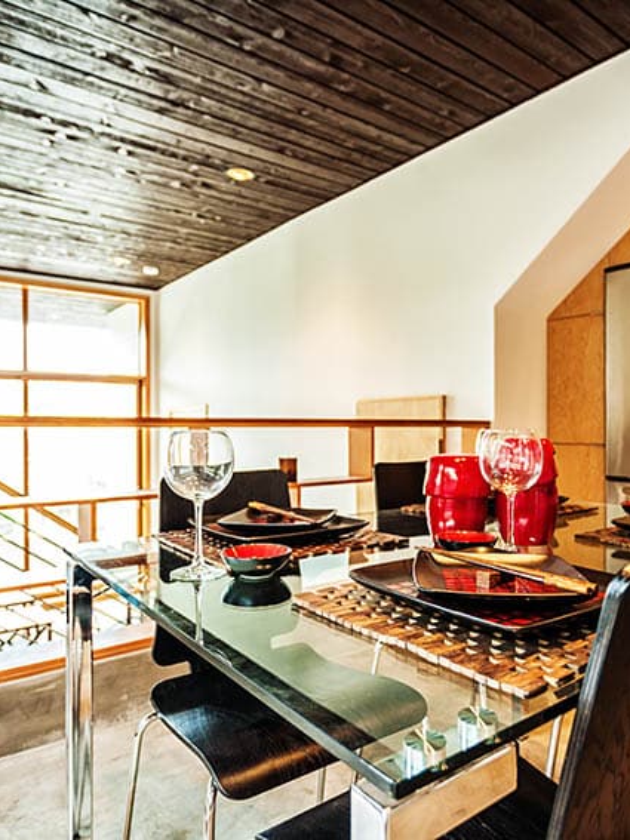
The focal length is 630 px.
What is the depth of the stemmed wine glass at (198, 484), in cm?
111.1
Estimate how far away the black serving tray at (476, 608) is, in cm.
76.7
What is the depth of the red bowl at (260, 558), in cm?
102.0
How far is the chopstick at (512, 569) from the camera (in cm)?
82.9
